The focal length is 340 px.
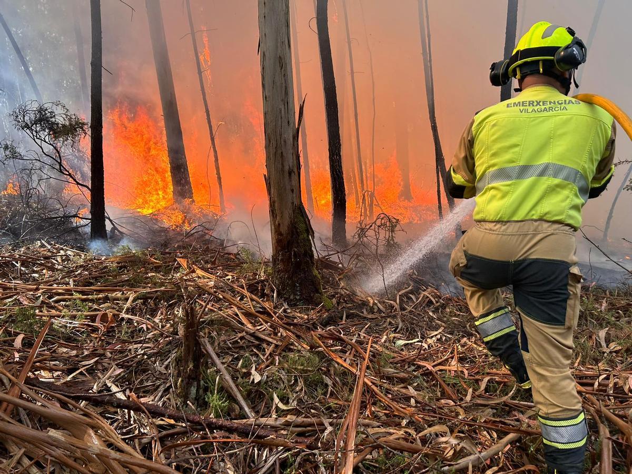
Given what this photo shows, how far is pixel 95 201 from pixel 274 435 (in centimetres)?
557

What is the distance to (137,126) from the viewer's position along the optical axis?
981 cm

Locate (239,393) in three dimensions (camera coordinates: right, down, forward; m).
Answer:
(-0.43, 0.88, 1.93)

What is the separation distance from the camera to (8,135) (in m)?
9.05

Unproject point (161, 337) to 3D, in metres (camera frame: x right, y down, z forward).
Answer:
(-1.12, 0.73, 2.47)

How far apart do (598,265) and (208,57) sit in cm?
1332

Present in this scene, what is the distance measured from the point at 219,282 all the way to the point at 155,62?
8.87m

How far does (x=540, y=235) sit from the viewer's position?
1753 millimetres

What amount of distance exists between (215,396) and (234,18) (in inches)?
487

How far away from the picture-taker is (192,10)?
11.1 m

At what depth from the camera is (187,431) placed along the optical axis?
162 cm

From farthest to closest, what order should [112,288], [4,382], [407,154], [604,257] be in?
[407,154], [604,257], [112,288], [4,382]

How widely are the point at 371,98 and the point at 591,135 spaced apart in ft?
48.5

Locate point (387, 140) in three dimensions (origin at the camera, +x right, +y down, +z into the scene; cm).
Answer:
(335, -449, 1591)

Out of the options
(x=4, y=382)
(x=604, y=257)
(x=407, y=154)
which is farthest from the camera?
(x=407, y=154)

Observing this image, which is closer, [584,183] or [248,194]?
[584,183]

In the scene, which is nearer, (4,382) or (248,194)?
(4,382)

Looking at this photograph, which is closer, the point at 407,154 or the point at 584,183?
the point at 584,183

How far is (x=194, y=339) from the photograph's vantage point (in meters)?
1.93

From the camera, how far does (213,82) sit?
11.6 m

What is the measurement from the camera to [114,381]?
77.0 inches

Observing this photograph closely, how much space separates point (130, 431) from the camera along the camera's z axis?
5.30 feet

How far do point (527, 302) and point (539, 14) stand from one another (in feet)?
51.6
